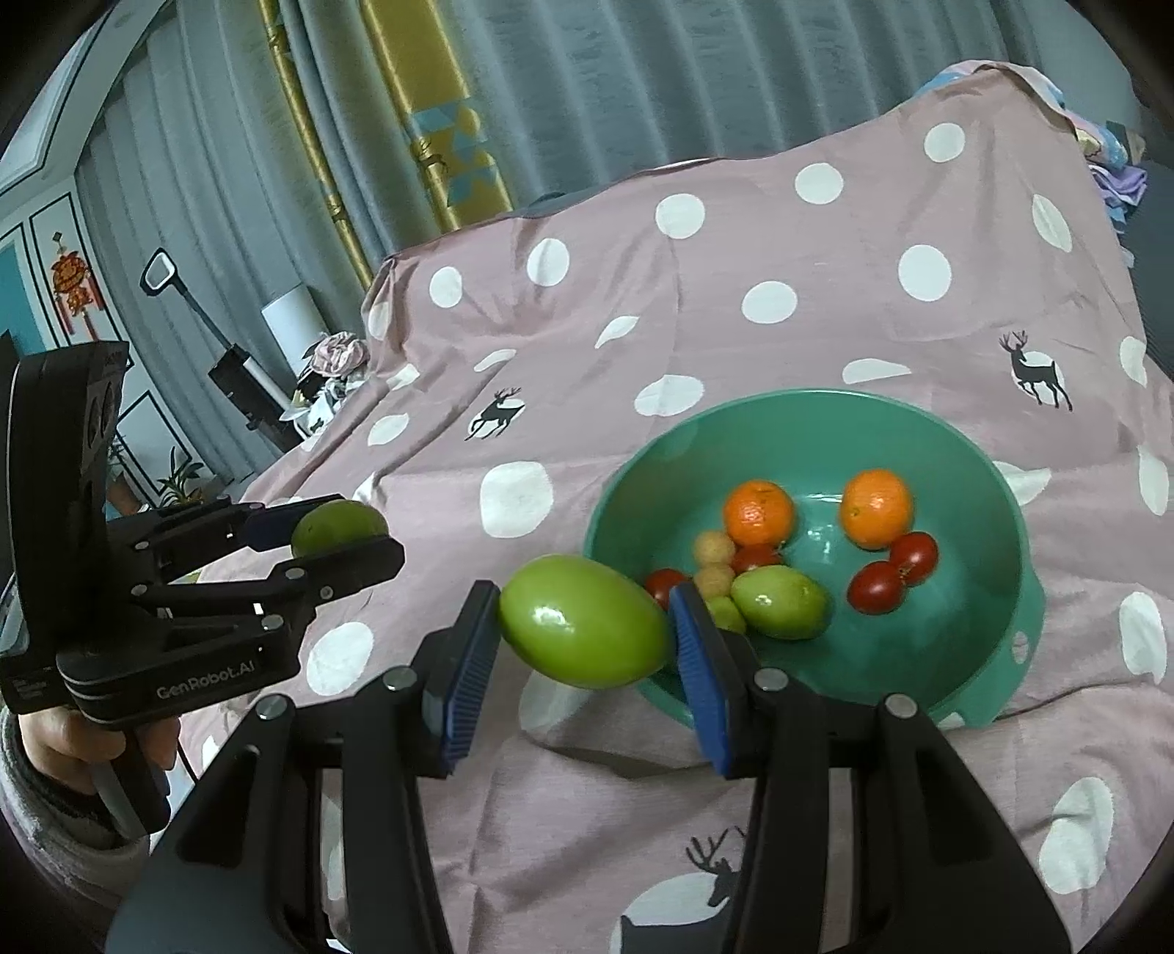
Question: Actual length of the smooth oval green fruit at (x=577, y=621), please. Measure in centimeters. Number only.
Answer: 4.3

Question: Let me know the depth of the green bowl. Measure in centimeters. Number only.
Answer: 15.3

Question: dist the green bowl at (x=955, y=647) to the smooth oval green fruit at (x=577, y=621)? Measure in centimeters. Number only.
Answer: 19.4

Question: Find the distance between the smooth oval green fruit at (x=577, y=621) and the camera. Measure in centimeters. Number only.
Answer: 10.0

